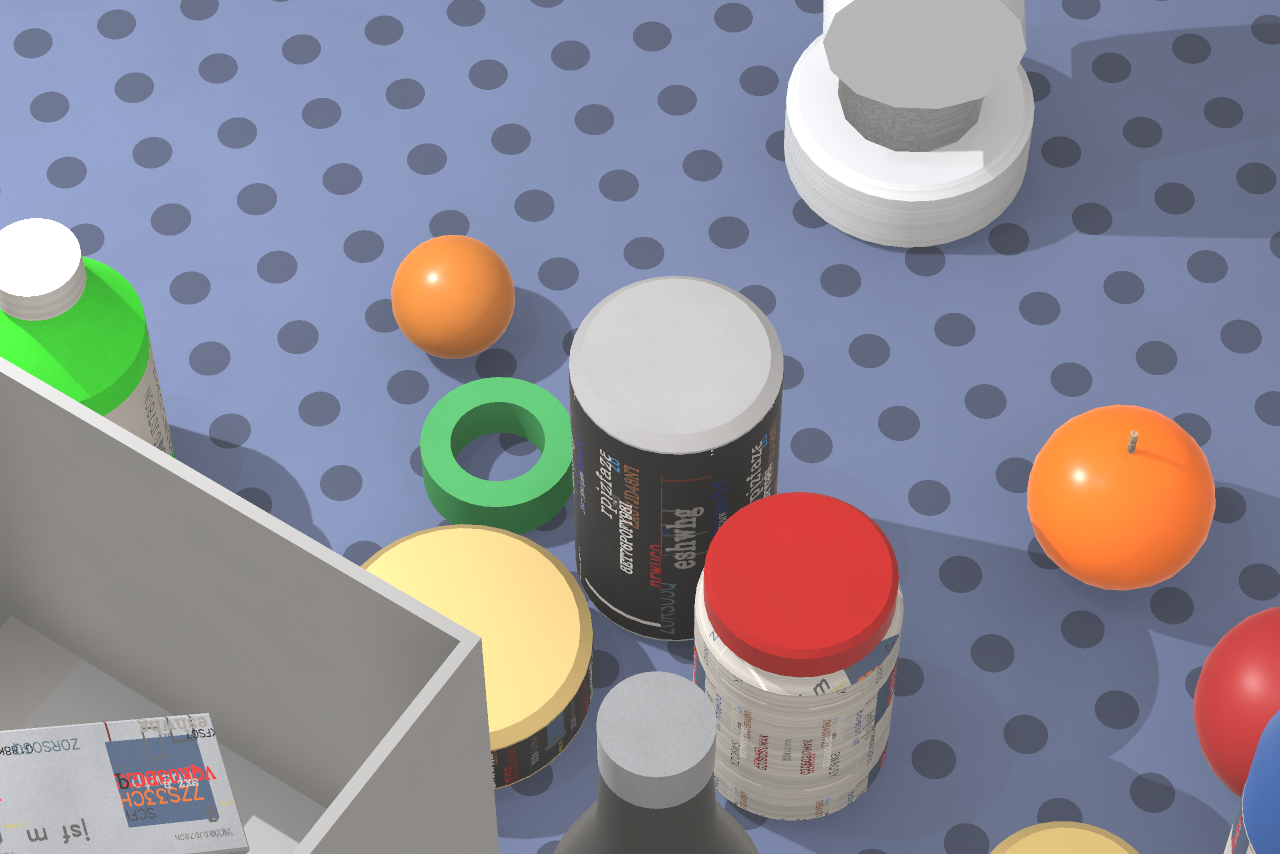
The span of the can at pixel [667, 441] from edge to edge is six centimetres.
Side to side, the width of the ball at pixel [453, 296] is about four centimetres.
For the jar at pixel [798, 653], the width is six centimetres.
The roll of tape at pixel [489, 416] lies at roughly one hundred seventeen centimetres from the camera.
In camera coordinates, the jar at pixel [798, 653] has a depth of one hundred one centimetres.
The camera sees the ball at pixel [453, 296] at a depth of one hundred seventeen centimetres.
